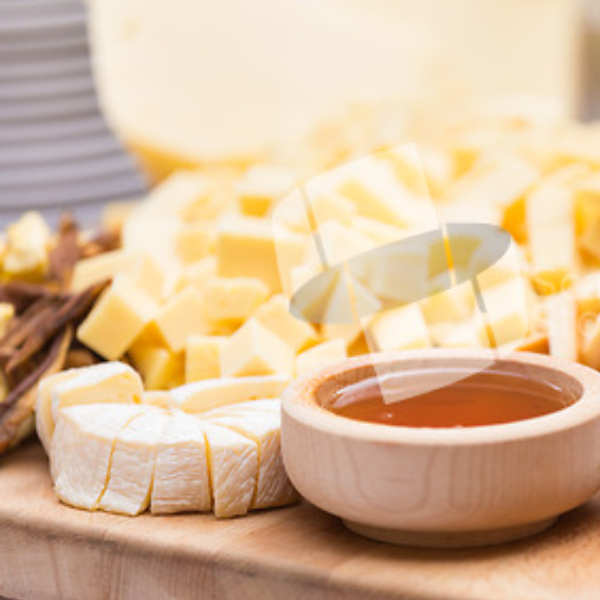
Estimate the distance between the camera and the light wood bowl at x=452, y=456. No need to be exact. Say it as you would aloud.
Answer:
sixty-one centimetres
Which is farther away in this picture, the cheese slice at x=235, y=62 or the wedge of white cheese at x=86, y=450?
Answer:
the cheese slice
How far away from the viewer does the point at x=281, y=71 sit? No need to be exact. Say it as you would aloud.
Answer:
one hundred four centimetres
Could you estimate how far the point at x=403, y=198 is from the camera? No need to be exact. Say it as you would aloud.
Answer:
seventy-seven centimetres
